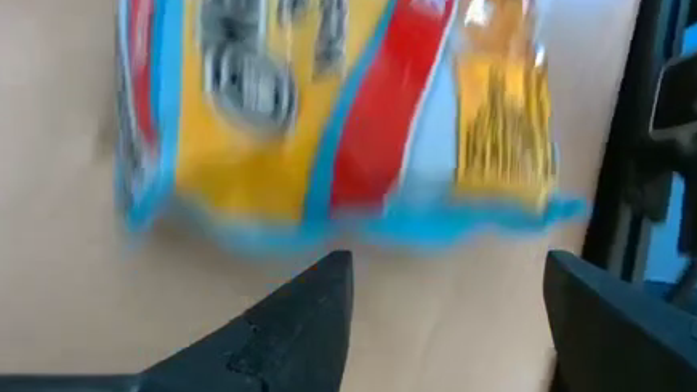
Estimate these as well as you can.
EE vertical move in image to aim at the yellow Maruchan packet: Up
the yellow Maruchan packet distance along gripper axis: 15 mm
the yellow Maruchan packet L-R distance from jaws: Left: 24 mm
